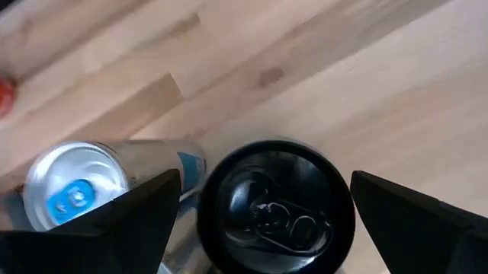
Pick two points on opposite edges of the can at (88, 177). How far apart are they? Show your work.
Actual size ≈ 13.4 cm
Edges: (23, 194), (200, 149)
Apparent size = sqrt((200 - 23)^2 + (194 - 149)^2) = 183 px
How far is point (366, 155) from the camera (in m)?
0.233
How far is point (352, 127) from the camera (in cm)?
23.4
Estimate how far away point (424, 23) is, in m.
0.227
